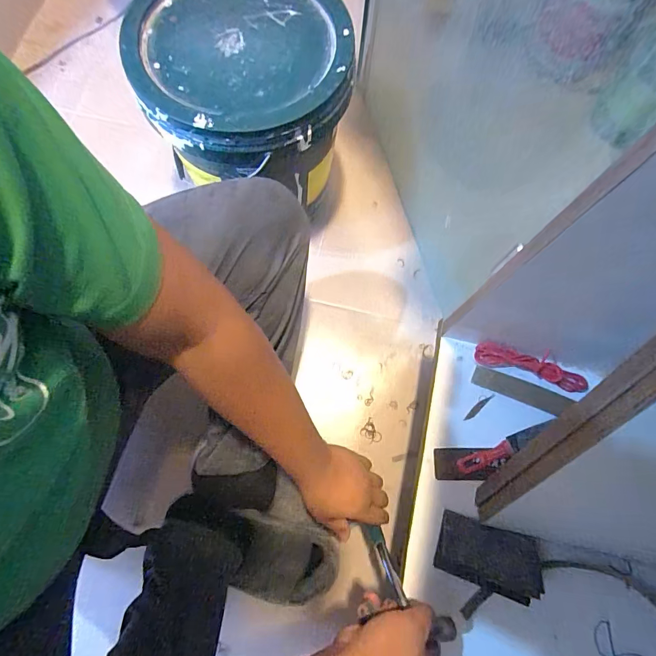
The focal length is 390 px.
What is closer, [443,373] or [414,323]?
[443,373]

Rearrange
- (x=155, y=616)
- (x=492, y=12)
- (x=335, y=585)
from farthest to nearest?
(x=492, y=12), (x=335, y=585), (x=155, y=616)

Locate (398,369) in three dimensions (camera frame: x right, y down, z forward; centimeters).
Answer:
(13.4, 7.9, 73.4)

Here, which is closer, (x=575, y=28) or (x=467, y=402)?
(x=467, y=402)

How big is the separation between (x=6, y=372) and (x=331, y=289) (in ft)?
1.954

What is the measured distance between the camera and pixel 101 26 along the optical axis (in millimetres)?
976

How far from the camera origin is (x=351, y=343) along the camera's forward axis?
748 mm

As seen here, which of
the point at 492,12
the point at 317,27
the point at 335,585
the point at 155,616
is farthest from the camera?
the point at 492,12

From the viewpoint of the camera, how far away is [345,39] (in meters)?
0.525

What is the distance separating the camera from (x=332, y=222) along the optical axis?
2.636ft

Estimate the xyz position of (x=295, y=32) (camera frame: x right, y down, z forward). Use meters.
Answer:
(-0.045, -0.415, 0.546)

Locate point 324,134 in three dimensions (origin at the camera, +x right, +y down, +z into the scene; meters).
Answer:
(-0.005, -0.265, 0.534)

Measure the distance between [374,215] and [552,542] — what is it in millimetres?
635

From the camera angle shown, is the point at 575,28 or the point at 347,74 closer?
the point at 347,74

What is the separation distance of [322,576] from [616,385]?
512 millimetres

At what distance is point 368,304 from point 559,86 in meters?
0.634

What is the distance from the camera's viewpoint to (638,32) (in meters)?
0.739

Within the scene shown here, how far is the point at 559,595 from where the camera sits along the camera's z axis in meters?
0.509

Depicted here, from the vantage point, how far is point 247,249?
1.465ft

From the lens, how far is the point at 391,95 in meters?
0.902

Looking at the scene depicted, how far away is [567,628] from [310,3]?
0.913m

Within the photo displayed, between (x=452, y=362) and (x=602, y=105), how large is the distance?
0.702 meters

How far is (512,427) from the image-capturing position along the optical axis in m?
0.538
